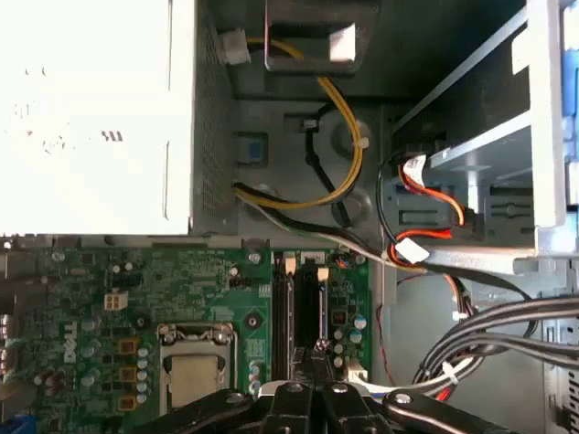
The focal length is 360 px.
the power supply near [87, 108] depth from viewpoint = 4 in
camera depth of the spot at pixel [365, 315] = 10 in
camera range to the spot at pixel [452, 344] = 8 in
the spot at pixel [200, 242] or the spot at pixel [418, 22] farther away = The spot at pixel [200, 242]
distance camera to the spot at pixel [368, 85] = 9 in
measured depth of the spot at pixel [96, 271] = 10 in
sensor-to-spot at pixel [147, 170] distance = 4 in
